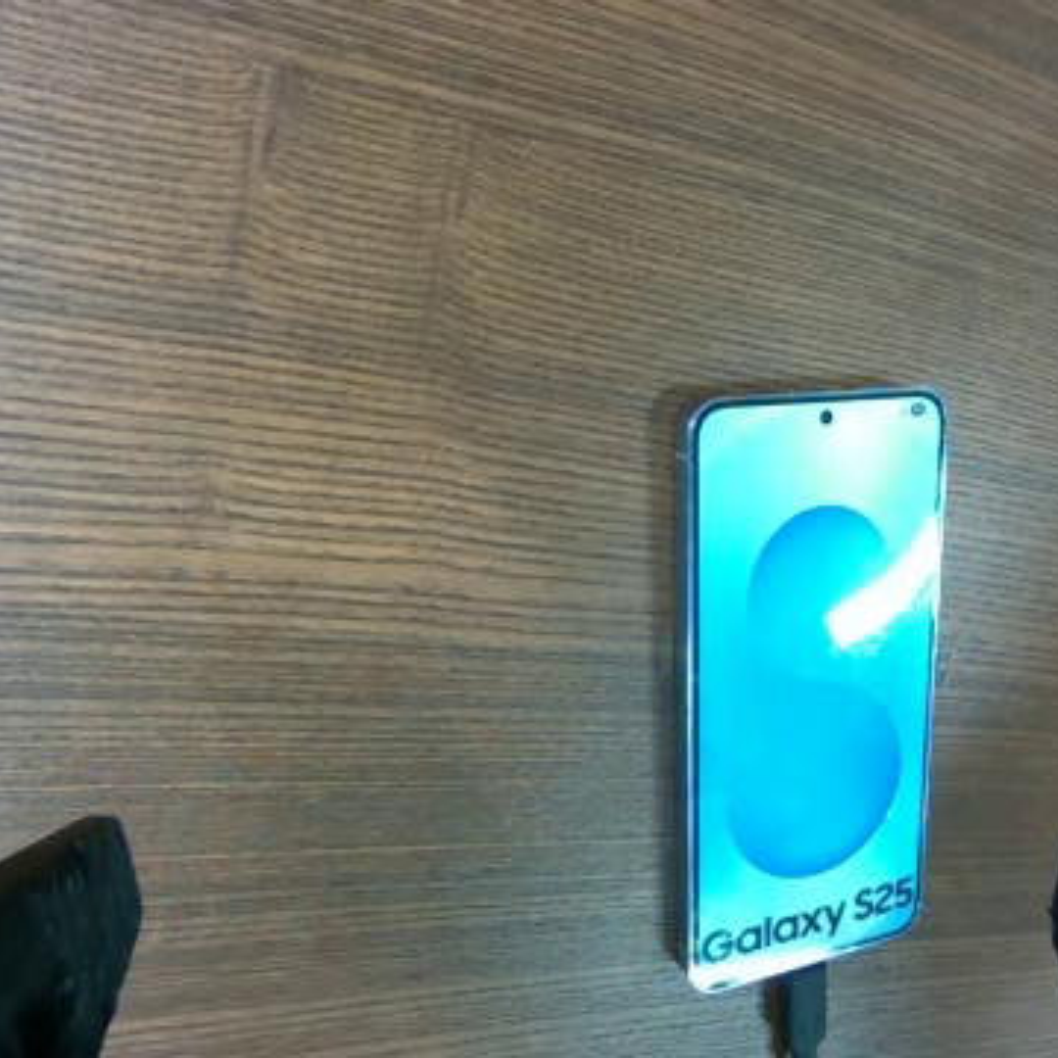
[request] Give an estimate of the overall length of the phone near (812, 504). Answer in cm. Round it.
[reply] about 14 centimetres
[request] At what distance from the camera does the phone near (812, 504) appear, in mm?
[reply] about 219 millimetres
